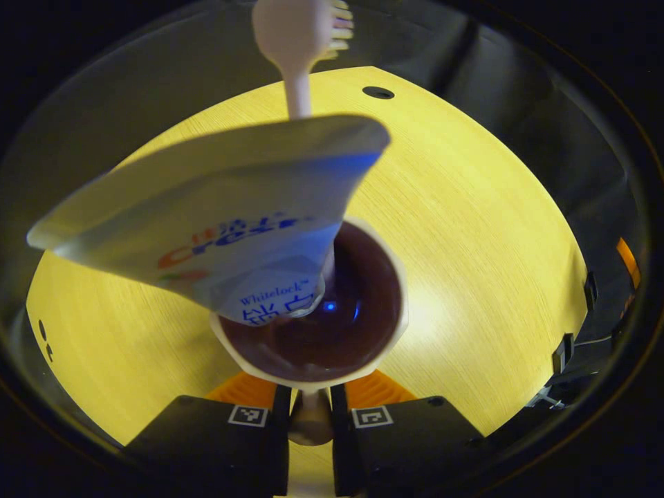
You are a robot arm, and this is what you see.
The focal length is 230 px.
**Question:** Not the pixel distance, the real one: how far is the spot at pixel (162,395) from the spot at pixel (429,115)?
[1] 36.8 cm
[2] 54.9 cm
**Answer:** [2] 54.9 cm

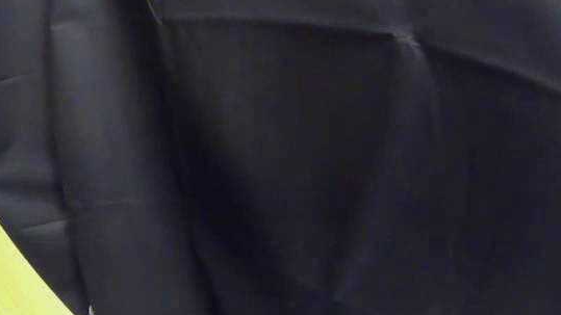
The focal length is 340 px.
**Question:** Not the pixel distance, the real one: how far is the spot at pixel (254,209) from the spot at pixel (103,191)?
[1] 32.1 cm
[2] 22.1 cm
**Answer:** [1] 32.1 cm

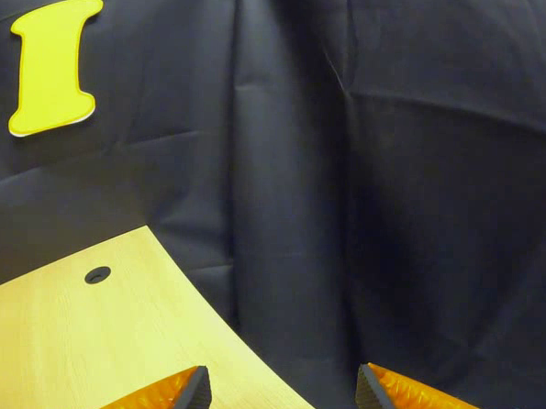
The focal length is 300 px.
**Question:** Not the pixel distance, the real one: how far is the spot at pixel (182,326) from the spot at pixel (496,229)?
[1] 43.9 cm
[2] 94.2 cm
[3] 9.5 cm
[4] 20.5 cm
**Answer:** [1] 43.9 cm

